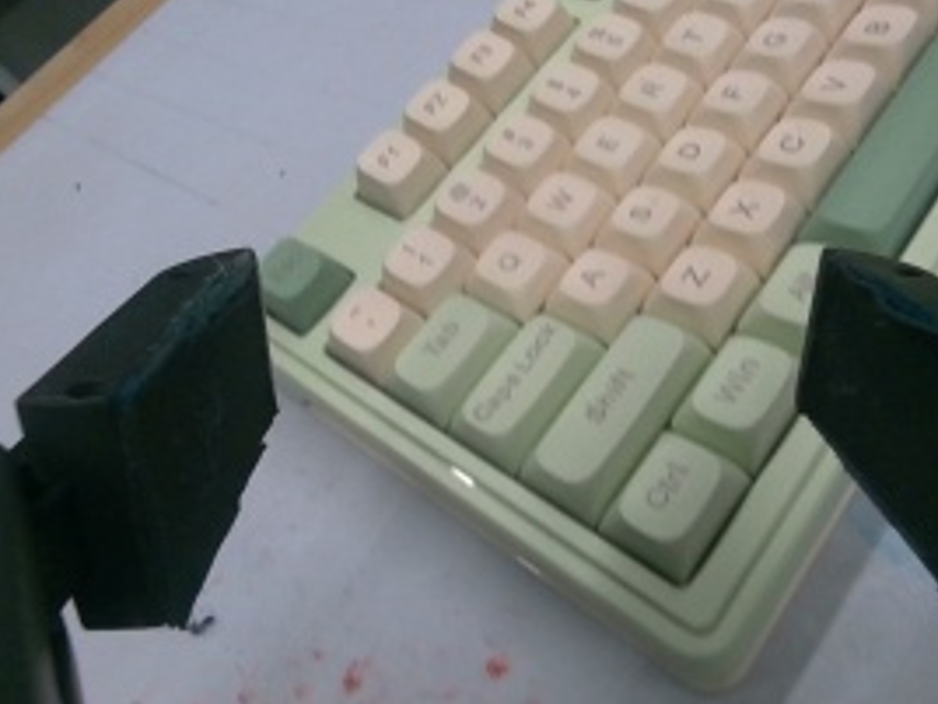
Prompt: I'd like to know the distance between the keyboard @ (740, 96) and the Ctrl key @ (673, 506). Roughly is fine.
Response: Roughly 4 inches.

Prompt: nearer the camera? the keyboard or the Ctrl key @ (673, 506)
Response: The Ctrl key is closer.

